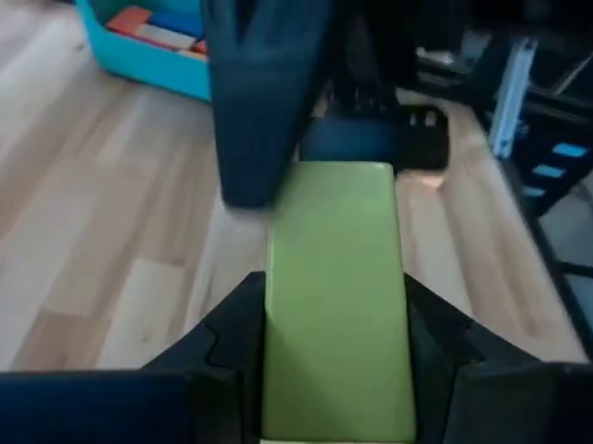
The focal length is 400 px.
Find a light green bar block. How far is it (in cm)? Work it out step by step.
Location: (338, 393)
Edge pixels: (266, 302), (405, 302)
Span in pixels = 405 - 266 = 139 px
Actual span ≈ 2.9 cm
Depth = focal length * actual span / span in pixels = 400 * 2.9 / 139 = 8.3 cm
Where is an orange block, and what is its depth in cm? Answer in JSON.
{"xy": [133, 16], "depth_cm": 43.4}
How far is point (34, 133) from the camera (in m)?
0.337
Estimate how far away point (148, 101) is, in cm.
40.0
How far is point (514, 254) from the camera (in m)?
0.381
